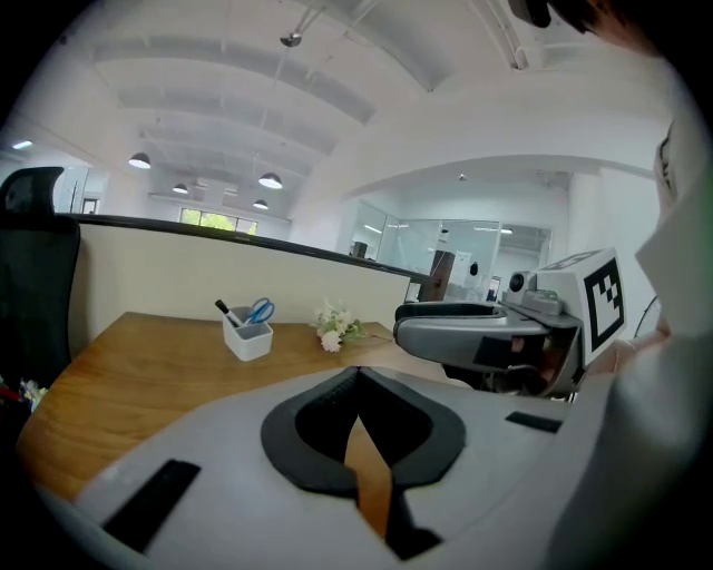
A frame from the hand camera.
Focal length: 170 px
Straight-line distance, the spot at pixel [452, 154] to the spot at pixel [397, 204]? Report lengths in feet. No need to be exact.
9
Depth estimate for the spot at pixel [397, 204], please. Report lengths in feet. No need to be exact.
13
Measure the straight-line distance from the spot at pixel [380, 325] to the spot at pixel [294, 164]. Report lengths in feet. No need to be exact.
17
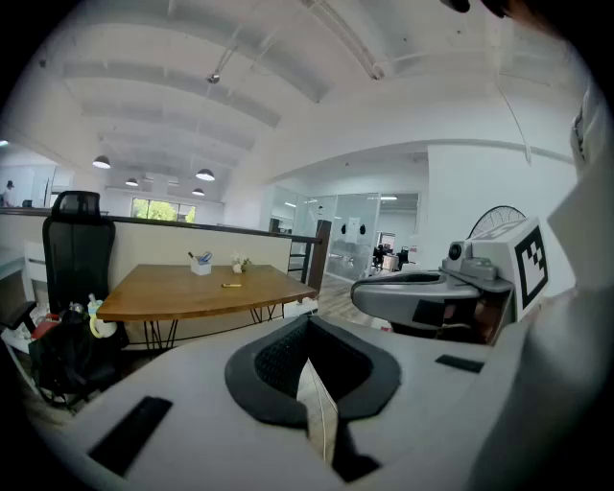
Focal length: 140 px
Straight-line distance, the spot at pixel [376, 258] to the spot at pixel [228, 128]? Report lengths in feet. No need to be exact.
18
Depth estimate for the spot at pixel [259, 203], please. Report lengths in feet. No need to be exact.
12
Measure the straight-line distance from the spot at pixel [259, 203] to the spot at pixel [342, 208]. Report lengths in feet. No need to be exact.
7
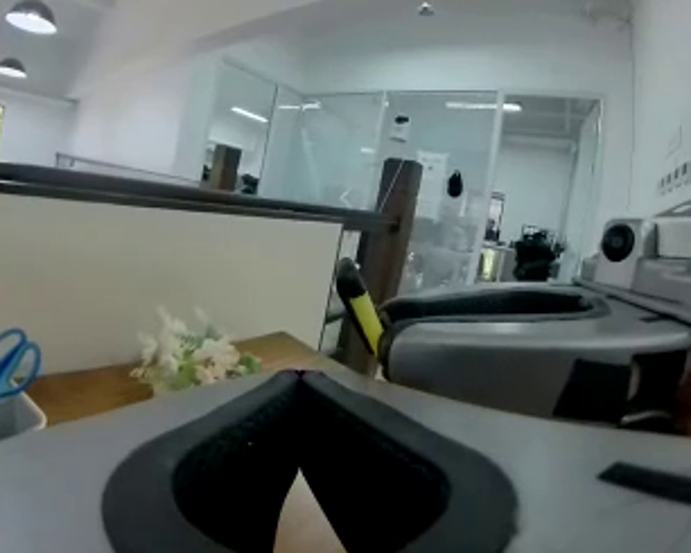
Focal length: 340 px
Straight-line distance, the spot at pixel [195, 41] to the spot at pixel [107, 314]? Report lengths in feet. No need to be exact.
9
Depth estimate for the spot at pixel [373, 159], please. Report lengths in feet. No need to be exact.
12
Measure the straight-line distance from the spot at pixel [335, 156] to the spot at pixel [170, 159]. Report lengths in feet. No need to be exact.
6
